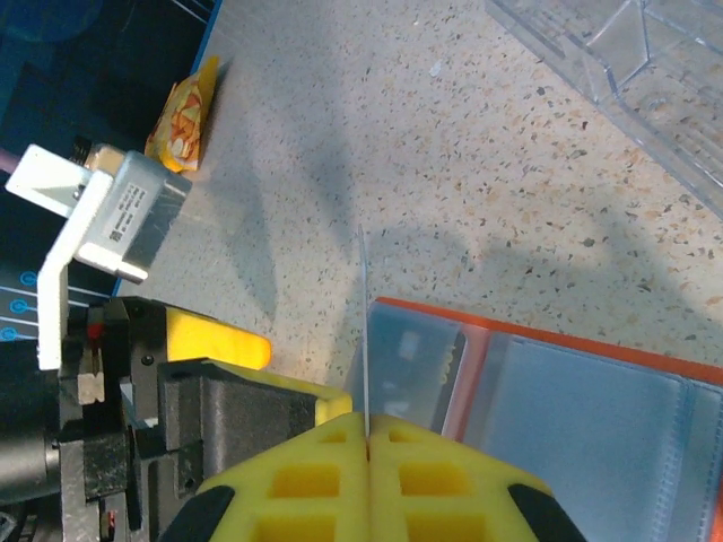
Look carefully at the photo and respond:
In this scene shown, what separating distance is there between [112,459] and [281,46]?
38.2 centimetres

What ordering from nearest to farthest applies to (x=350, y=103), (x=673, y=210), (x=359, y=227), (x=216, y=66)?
1. (x=673, y=210)
2. (x=359, y=227)
3. (x=350, y=103)
4. (x=216, y=66)

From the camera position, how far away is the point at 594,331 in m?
0.145

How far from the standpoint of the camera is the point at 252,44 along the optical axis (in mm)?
466

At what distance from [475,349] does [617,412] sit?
5.1cm

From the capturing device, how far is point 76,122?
0.572 m

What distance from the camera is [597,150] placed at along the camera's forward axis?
0.532 feet

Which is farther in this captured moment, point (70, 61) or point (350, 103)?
point (70, 61)

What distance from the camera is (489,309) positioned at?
0.576 ft

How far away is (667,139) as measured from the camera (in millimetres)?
146

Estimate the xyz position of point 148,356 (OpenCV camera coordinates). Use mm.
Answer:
(-110, 41, 225)

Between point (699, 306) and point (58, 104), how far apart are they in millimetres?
688

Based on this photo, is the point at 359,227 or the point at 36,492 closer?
the point at 36,492

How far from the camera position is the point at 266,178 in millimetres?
350

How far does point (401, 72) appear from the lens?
0.860 feet

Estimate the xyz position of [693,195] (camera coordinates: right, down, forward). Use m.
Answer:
(0.103, -0.025, 0.136)

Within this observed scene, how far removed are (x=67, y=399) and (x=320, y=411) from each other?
0.248 feet

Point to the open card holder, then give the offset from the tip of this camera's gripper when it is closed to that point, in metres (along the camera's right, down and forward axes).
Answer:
(588,395), offset (0.067, 0.002, 0.040)
